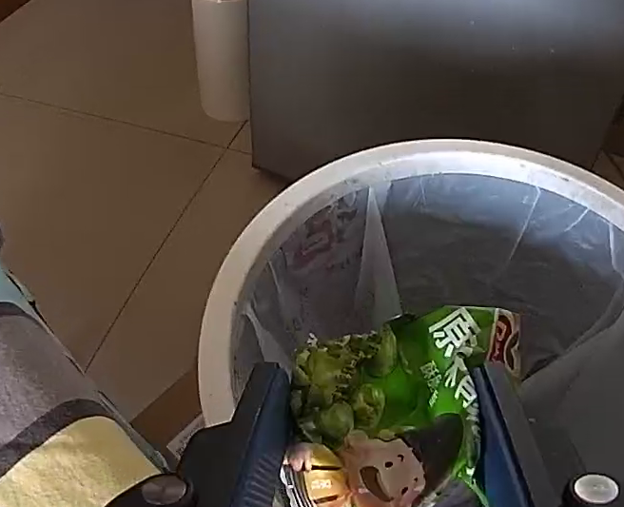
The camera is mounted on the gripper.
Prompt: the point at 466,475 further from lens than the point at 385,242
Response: Nope.

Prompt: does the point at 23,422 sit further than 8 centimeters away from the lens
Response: Yep.

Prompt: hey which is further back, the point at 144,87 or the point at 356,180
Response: point at 144,87

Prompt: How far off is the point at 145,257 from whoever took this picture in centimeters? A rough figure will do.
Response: 85

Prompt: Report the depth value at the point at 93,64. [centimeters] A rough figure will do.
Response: 117

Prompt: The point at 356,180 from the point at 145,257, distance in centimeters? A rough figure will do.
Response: 62

